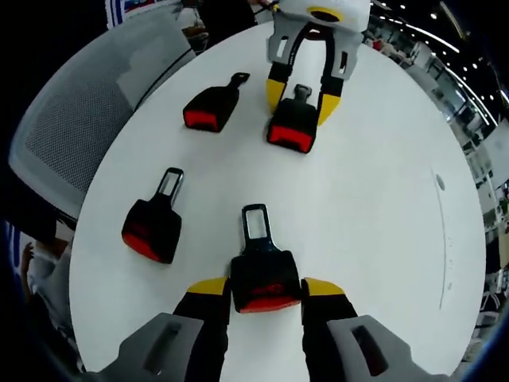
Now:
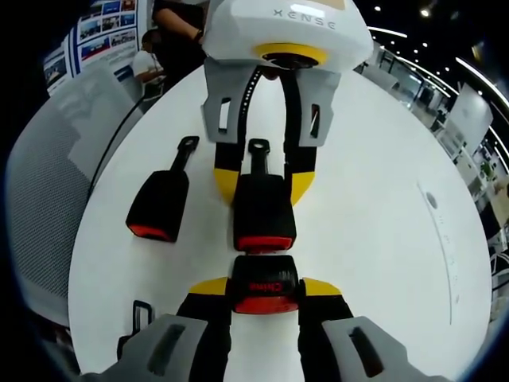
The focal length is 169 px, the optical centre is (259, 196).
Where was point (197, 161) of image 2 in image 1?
[245, 89]
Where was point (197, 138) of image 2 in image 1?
[248, 74]
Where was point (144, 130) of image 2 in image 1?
[196, 66]
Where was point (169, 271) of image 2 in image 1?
[210, 151]
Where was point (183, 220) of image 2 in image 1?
[229, 120]
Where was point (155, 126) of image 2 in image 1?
[207, 64]
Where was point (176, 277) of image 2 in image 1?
[215, 155]
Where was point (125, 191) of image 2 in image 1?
[177, 101]
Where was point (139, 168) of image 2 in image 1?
[192, 88]
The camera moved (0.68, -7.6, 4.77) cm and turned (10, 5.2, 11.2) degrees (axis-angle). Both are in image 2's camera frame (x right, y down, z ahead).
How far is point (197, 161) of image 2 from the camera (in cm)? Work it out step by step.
Same point in image 1: (245, 89)
Lens distortion: too large to triangulate
Depth ≈ 20.7 cm
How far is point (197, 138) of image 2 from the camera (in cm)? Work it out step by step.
Same point in image 1: (248, 74)
Lens distortion: too large to triangulate
Depth ≈ 22.1 cm
